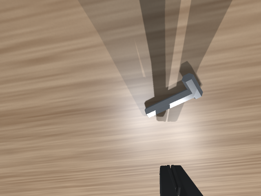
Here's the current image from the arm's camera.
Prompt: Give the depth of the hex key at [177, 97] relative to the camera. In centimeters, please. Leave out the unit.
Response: 10.6

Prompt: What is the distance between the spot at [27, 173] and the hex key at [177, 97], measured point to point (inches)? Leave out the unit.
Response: 6.2

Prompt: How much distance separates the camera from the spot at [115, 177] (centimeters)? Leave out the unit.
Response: 17.8

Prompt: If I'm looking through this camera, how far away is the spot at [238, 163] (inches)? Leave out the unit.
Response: 6.3

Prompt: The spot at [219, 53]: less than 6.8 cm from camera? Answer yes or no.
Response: No.

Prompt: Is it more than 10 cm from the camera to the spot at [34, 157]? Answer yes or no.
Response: Yes.

